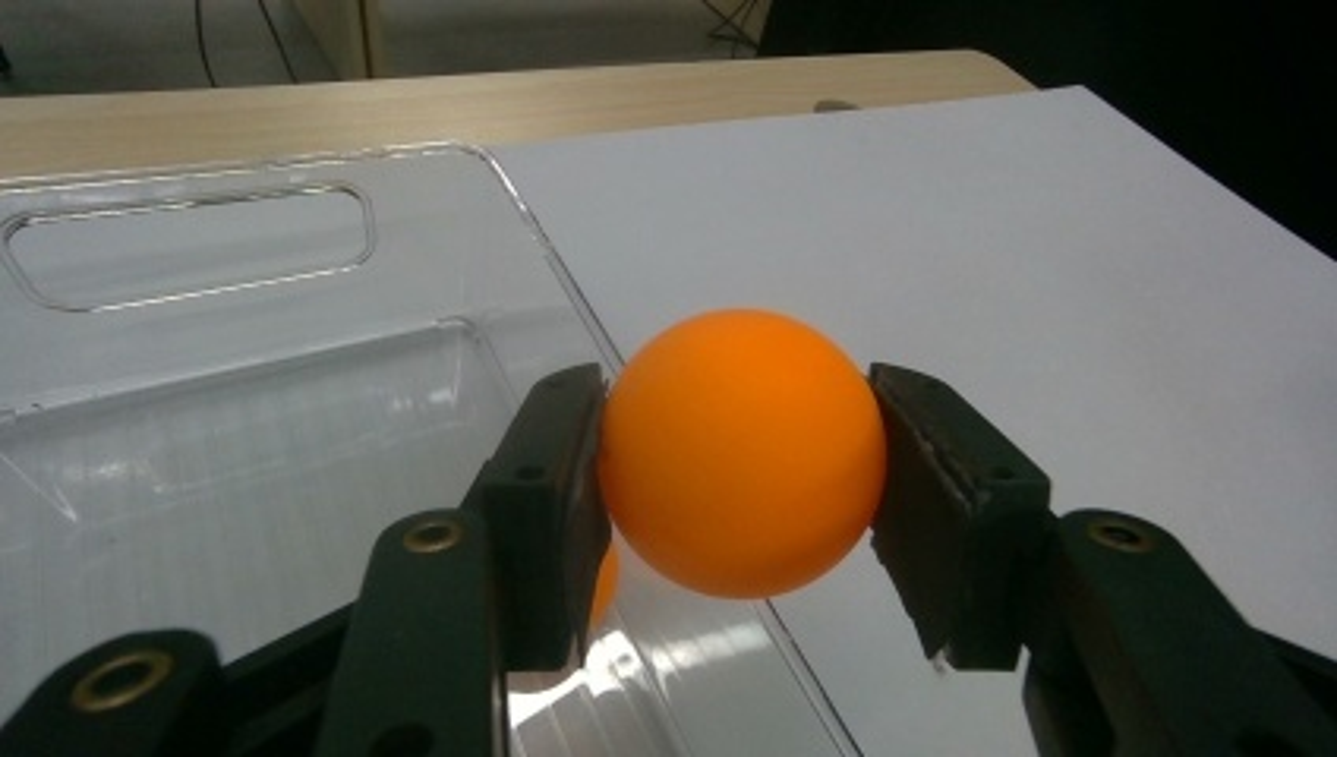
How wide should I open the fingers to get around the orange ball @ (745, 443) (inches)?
About 1.4 inches.
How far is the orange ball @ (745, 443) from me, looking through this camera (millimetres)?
Looks like 74 millimetres.
